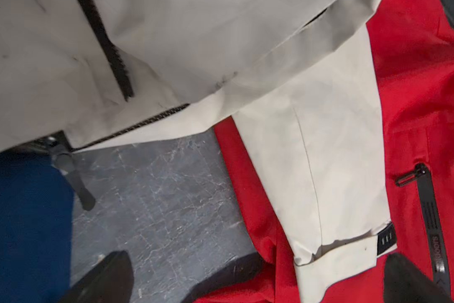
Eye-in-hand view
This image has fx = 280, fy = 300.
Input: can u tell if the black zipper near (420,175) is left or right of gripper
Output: My answer: right.
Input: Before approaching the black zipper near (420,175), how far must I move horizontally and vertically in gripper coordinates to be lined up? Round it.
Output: Go 18 centimetres to the right and 10 centimetres down.
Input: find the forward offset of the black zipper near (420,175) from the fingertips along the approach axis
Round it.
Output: Approximately 17 centimetres.
